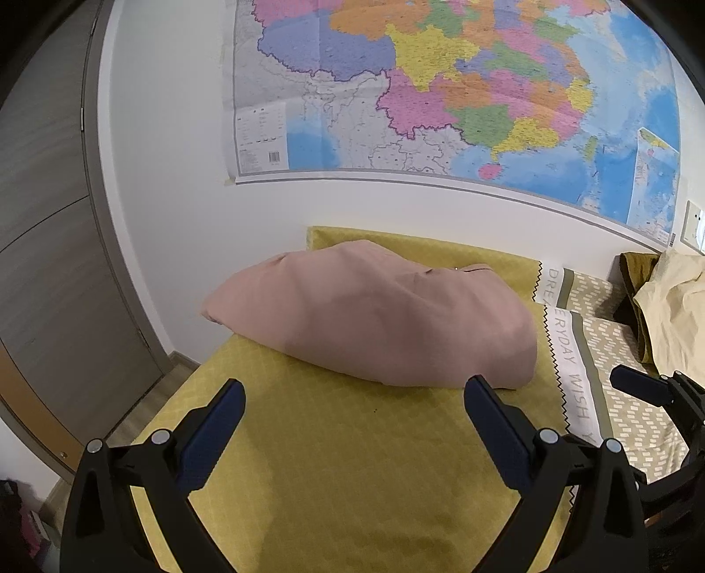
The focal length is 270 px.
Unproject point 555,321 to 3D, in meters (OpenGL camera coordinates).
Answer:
(0.287, -0.030, -0.306)

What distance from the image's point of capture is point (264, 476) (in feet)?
0.556

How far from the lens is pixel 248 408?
224 mm

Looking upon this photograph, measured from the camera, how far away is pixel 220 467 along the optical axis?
0.171 metres

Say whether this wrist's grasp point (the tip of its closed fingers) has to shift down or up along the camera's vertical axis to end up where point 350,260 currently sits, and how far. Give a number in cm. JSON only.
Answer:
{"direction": "up", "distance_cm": 8.4}

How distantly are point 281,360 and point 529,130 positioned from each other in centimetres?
45.5

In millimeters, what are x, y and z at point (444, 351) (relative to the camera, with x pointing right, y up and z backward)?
(82, -46, -233)

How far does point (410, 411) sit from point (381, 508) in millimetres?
92

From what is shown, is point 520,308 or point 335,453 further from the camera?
point 520,308

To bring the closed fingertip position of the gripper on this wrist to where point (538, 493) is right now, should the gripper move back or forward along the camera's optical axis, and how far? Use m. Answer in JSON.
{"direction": "back", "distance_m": 0.089}

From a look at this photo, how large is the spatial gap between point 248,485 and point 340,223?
43.6 centimetres

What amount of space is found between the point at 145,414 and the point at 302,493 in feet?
4.205

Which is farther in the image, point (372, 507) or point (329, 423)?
point (329, 423)

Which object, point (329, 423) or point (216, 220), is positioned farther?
point (216, 220)

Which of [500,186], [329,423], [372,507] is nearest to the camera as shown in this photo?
[372,507]

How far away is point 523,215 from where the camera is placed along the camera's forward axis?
346mm

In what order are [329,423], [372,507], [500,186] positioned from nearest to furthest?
[372,507] → [329,423] → [500,186]

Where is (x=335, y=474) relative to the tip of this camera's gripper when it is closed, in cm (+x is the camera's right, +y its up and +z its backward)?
(-1.3, -9.6, -4.3)

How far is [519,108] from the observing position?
0.263 meters

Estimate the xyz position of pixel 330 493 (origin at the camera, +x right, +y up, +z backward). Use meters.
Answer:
(-0.016, -0.140, -0.160)

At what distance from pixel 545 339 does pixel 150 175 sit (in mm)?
1087

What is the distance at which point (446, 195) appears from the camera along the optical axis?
15.20 inches

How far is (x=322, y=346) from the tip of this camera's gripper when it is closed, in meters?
0.132

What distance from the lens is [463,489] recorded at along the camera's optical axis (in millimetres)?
152

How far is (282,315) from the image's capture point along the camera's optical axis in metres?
0.298

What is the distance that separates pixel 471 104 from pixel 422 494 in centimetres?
46.3

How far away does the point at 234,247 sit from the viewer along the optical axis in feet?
2.084
